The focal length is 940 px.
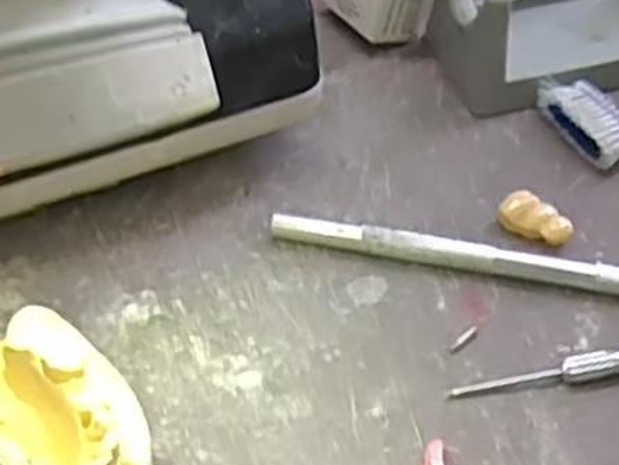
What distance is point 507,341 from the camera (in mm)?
257

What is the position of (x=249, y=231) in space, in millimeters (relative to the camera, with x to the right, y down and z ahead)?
(-18, 0, 291)

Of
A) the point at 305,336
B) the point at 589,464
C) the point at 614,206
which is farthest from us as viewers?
the point at 614,206

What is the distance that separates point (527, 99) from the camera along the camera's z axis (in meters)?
0.32

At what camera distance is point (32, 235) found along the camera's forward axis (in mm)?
292

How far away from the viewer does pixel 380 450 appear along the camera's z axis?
23.7 centimetres

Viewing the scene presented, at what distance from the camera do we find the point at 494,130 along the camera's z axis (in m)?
0.32

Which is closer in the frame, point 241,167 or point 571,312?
point 571,312

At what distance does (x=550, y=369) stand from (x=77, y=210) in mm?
152

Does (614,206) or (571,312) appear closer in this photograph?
(571,312)

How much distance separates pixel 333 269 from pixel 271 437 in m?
0.06

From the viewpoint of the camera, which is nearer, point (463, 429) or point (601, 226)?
point (463, 429)

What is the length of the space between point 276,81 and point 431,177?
60mm

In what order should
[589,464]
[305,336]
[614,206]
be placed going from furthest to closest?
1. [614,206]
2. [305,336]
3. [589,464]

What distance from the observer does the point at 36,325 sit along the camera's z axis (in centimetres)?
22.6

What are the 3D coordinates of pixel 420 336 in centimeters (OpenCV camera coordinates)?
(3.1, 2.9, 26.0)

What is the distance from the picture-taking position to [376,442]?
239mm

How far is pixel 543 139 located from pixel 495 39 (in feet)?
0.12

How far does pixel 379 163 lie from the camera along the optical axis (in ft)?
1.01

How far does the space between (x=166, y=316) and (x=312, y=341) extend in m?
0.04

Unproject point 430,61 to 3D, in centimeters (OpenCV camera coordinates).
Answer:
(4.5, -6.3, 34.6)

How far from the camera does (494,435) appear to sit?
238mm

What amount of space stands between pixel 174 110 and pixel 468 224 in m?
0.14
